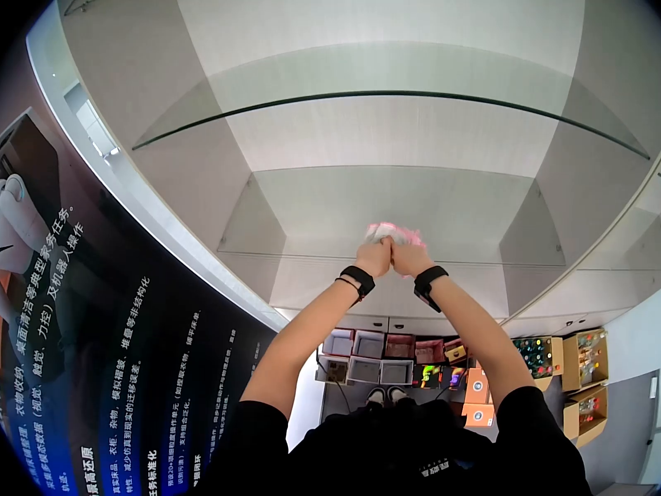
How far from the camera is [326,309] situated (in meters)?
0.380

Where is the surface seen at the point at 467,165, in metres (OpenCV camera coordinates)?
(0.424, -0.264, 0.685)

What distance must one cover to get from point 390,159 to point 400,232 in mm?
274

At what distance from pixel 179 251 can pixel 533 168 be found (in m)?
1.064

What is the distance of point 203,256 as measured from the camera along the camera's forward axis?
24.76 inches

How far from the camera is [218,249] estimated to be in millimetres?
692

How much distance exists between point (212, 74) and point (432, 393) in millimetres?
1583

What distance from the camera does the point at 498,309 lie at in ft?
2.678

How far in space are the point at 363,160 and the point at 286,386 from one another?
0.650 metres

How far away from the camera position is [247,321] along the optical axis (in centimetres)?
91.8

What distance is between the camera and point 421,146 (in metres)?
0.656

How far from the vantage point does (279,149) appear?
0.749 meters

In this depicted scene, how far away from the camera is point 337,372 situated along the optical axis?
131.5 cm

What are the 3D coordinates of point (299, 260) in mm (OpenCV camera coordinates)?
(-137, 53, 1123)

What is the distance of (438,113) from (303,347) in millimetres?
616

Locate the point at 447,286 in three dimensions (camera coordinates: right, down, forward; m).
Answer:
(0.182, 0.059, 0.364)

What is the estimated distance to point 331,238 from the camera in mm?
1063
